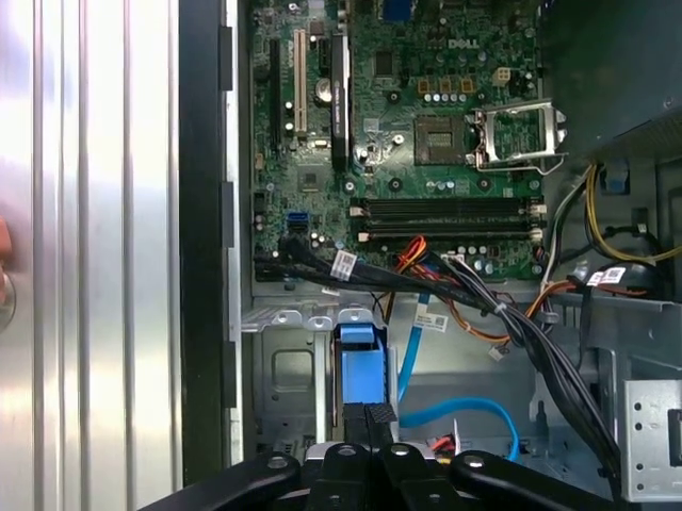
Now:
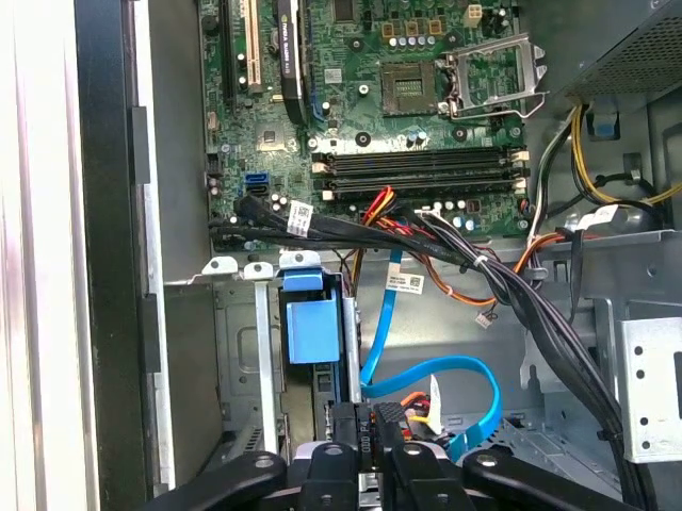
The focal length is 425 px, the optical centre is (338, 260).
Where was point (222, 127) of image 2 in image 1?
[267, 167]
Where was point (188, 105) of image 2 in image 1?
[243, 152]
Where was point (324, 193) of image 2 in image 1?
[360, 235]
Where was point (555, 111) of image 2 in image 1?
[572, 166]
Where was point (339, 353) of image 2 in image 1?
[384, 396]
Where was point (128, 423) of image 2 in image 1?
[209, 450]
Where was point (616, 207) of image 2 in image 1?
[624, 268]
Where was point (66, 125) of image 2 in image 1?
[123, 156]
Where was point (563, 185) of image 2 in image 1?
[575, 234]
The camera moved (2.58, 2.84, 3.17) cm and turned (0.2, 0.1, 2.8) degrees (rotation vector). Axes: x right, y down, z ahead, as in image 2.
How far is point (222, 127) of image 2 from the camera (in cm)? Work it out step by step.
Match in image 1: (267, 167)
Lens distortion: small
Without the rotation = (267, 167) rotated by (-0.2, -0.1, -2.8) degrees = (262, 172)
Shift in y = 172 - 127 = 45 px
Pixels from centre = 172 - 260 = -88 px
Depth = (focal length · move down - pixels from centre · move ahead) / shift = (425 · 2.84 - (-88) · 3.17) / 45 = (1207 - (-278.96)) / 45 = 1485.96 / 45 = 33.0 cm
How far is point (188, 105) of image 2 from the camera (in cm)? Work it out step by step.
Match in image 1: (243, 152)
Lens distortion: small
Without the rotation = (243, 152) rotated by (-0.2, -0.1, -2.8) degrees = (237, 158)
Shift in y = 158 - 105 = 53 px
Pixels from centre = 158 - 260 = -102 px
Depth = (focal length · move down - pixels from centre · move ahead) / shift = (425 · 2.84 - (-102) · 3.17) / 53 = (1207 - (-323.34)) / 53 = 1530.34 / 53 = 28.9 cm
